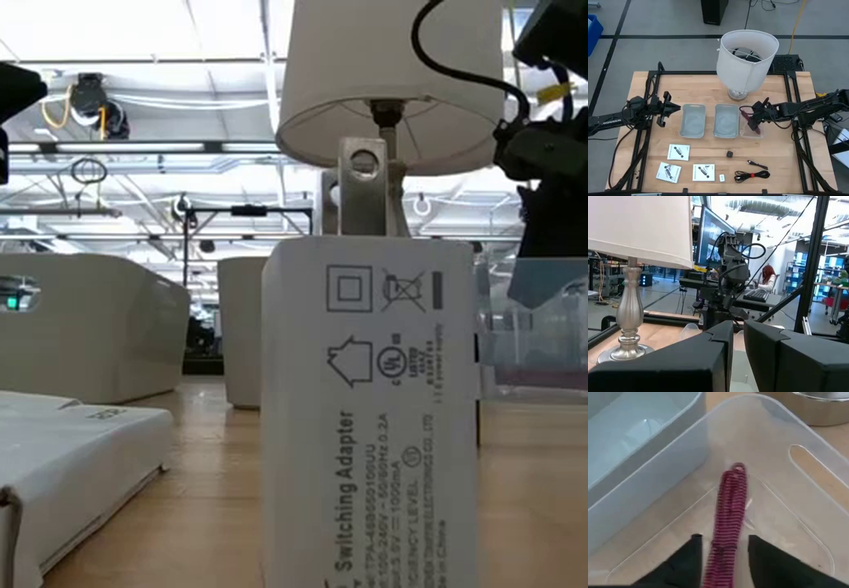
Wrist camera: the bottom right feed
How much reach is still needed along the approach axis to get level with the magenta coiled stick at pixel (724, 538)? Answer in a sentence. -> The approach-axis offset between the TCP and the magenta coiled stick at pixel (724, 538) is 3.6 cm.
